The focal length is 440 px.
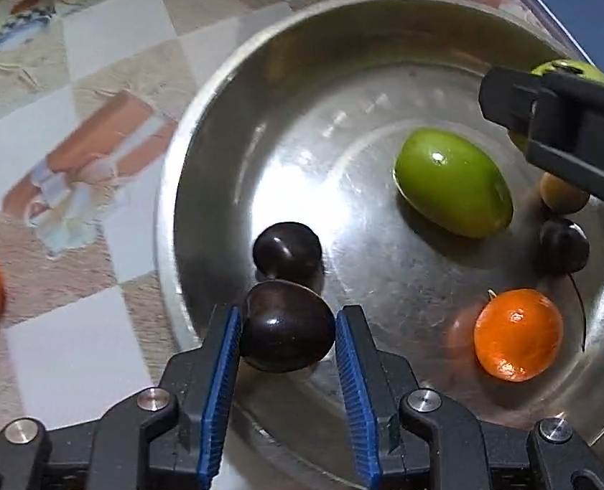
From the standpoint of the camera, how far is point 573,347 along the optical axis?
0.571 ft

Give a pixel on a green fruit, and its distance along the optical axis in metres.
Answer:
(452,180), 0.164 metres

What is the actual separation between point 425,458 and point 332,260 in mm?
122

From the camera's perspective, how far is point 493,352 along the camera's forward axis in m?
0.15

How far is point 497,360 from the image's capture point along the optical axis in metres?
0.15

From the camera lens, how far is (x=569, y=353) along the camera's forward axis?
17.3 cm

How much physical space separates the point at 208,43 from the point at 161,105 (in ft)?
0.15

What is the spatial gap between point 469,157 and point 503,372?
86 mm

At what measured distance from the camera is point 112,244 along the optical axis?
0.19 metres

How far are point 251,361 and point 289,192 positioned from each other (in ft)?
0.30

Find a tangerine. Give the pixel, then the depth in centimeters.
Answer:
(518,334), 14.9 centimeters

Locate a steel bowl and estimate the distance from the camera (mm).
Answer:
(247, 97), 186 mm

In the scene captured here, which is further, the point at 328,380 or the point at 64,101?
the point at 64,101

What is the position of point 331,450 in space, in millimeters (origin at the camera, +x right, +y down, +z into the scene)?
(11, 74, 147)

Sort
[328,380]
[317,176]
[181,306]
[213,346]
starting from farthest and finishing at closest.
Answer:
[317,176]
[328,380]
[181,306]
[213,346]

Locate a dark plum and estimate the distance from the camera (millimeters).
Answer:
(286, 327), 118 millimeters

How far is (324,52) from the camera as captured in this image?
0.20 meters

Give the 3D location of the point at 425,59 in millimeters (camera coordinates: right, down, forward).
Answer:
(66, -96, 212)

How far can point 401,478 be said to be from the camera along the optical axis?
0.224 feet

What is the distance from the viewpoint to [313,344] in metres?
0.12

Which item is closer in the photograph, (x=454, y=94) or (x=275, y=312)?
(x=275, y=312)
